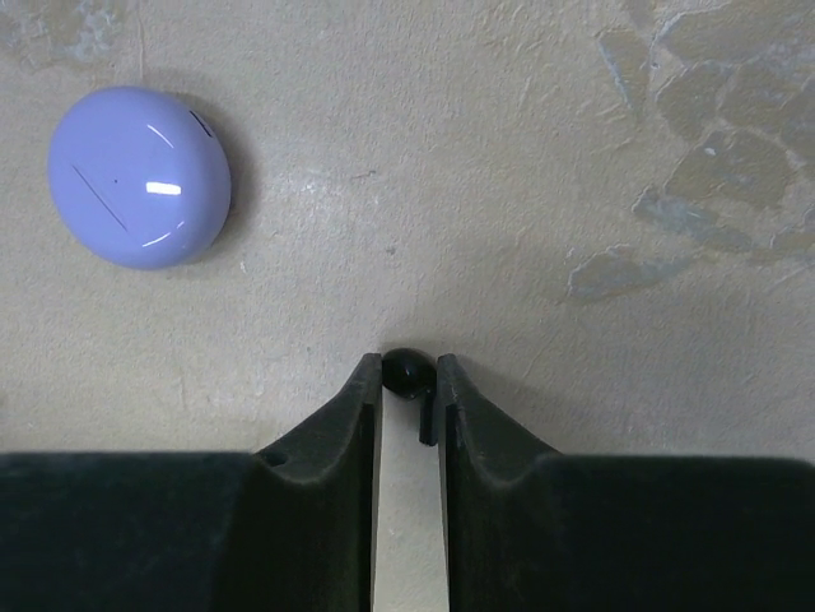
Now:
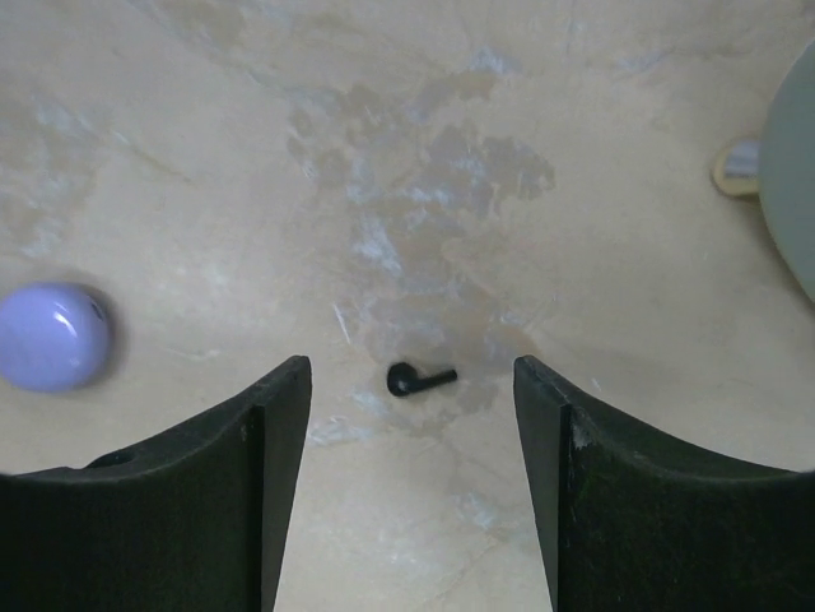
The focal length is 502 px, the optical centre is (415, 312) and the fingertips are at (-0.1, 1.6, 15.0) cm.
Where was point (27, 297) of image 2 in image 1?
[103, 111]
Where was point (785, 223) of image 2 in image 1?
out of view
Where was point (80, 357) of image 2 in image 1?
[194, 221]
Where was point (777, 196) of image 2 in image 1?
out of view
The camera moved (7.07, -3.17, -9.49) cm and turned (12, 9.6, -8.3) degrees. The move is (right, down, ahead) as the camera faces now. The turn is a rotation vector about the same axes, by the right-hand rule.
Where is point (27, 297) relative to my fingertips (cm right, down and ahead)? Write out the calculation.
Match in image 1: (103, 111)
Lens distortion: small
Without the rotation = (103, 111) rotated by (-12, -9.6, 8.3) degrees = (29, 159)
Shift in y = 159 - 297 = -138 px
Pixels from centre = 159 - 312 = -153 px
Depth = (focal length * move down - pixels from centre * move ahead) / shift = (502 * (-3.17) - (-153) * (-9.49)) / (-138) = (-1591.34 - 1451.97) / (-138) = -3043.31 / (-138) = 22.1 cm
Right of the camera ~ -17.4 cm
Down from the camera ~ -0.7 cm
From the fingertips = (right, down, depth) - fingertips = (-17.4, -0.7, 22.1) - (-0.1, 1.6, 15.0) = (-17.3, -2.3, 7.1) cm
Between the fingers? no
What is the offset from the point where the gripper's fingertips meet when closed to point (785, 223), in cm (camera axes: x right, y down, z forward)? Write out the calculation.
Match in image 1: out of view, so can't triangulate
Estimated depth ~ 19.5 cm
Right of the camera ~ 14.6 cm
Down from the camera ~ -3.5 cm
From the fingertips = (right, down, depth) - fingertips = (14.6, -3.5, 19.5) - (-0.1, 1.6, 15.0) = (14.7, -5.1, 4.5) cm
Between the fingers? no
